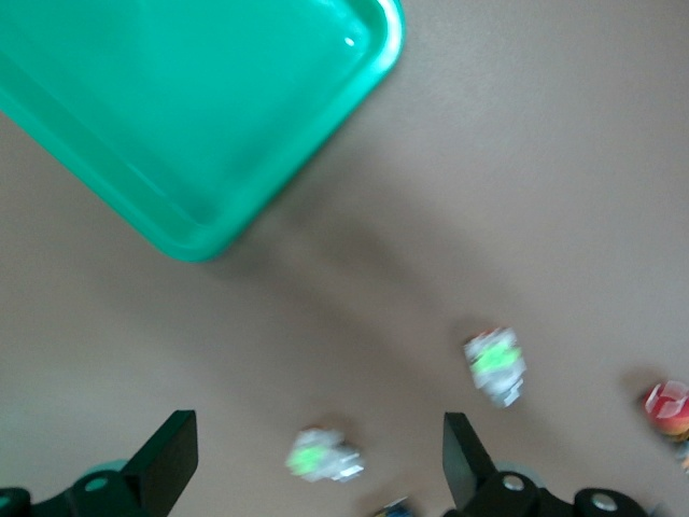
### How far forward must the end effector still travel before its fingertips draw level with the tray at pixel (185, 108)? Roughly is fine.
About 19 centimeters, forward only.

### Gripper-frame vertical error to the tray at pixel (185, 108)? Roughly is fine.
17 centimeters up relative to the gripper axis.

### I'm aiming for the tray at pixel (185, 108): left or right from here?
Left, that's it.

